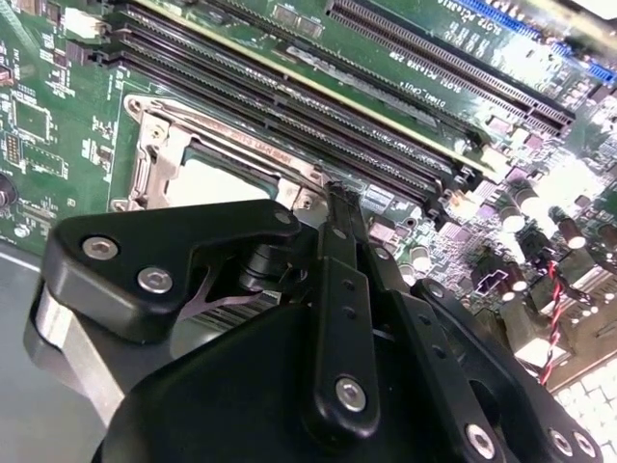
Distance from camera to the point at column 333, row 59: does it exceed 200 mm? Answer yes or no.
Answer:
no
Figure out whether the point at column 130, row 189 or the point at column 56, row 373 is nearer the camera.
Answer:
the point at column 56, row 373
What's farther from the viewpoint: the point at column 23, row 254 or the point at column 281, row 236?
Answer:
the point at column 23, row 254
Estimate the distance that separates the point at column 130, row 189 and the point at column 14, row 214. (Unit: mm) Roughly is fine.
Answer:
78 mm
